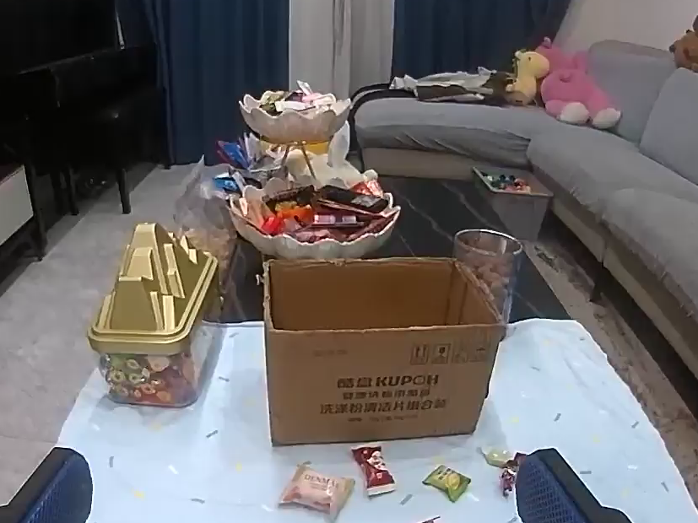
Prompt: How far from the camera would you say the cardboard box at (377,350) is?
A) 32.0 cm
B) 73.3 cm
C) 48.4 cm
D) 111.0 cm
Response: C

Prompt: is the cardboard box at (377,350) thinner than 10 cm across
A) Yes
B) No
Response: B

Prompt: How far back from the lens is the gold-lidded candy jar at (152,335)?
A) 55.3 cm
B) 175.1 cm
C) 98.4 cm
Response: A

